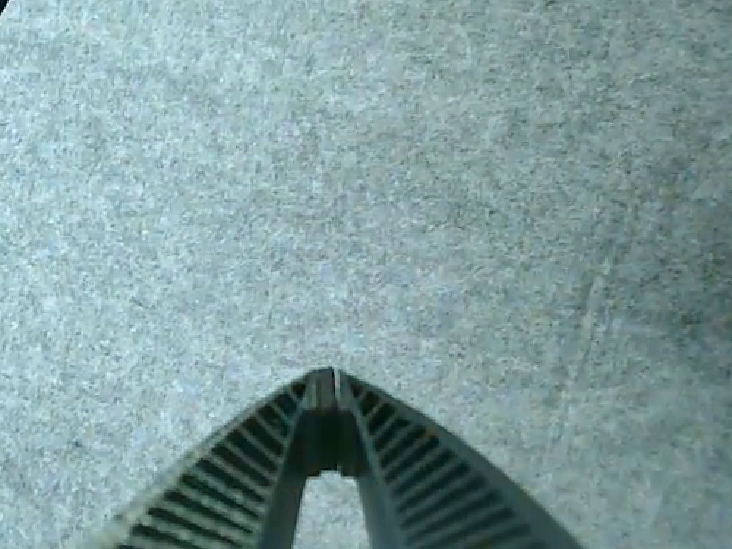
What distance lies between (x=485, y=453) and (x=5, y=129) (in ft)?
1.07

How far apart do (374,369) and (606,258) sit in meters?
0.12

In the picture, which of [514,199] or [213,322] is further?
[213,322]

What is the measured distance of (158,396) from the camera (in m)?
0.34

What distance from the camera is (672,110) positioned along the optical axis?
286mm

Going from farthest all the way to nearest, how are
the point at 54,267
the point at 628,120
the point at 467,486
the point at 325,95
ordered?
1. the point at 54,267
2. the point at 325,95
3. the point at 628,120
4. the point at 467,486

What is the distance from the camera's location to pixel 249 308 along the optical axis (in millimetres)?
332

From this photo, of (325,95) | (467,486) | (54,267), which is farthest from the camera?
(54,267)

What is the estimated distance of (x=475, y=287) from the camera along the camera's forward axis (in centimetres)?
30.1

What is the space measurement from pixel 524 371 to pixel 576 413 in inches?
1.08

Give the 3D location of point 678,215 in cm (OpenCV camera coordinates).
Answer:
(13.3, -2.5, 28.0)

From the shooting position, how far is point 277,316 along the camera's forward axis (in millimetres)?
327

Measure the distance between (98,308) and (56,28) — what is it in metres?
0.17

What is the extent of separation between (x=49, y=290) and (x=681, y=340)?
1.052 ft

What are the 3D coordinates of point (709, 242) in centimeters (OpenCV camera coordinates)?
(14.3, -1.3, 27.6)

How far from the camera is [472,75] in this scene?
314 millimetres

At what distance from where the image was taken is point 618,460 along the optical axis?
0.27 metres

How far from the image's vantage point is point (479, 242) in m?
0.30

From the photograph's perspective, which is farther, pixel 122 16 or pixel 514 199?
pixel 122 16

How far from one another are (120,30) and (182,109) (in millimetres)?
65

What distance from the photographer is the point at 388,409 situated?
12.0 cm

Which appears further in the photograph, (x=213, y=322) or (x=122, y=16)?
(x=122, y=16)

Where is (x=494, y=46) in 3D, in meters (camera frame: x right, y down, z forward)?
(0.061, -0.108, 0.313)
